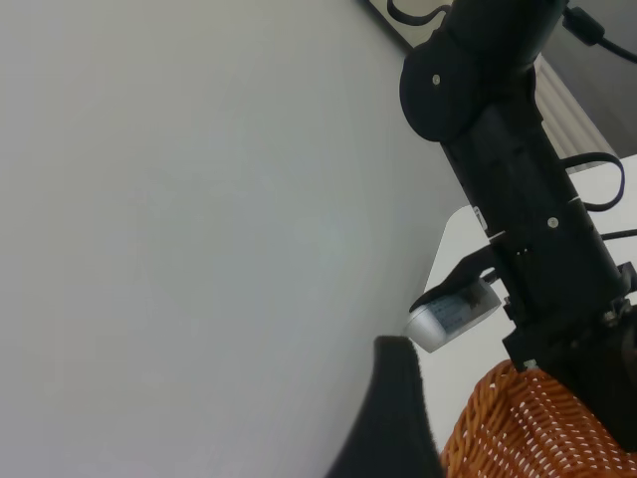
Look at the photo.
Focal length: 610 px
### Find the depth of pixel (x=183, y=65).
754 millimeters

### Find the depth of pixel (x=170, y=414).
652 millimeters

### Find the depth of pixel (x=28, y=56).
617 millimeters

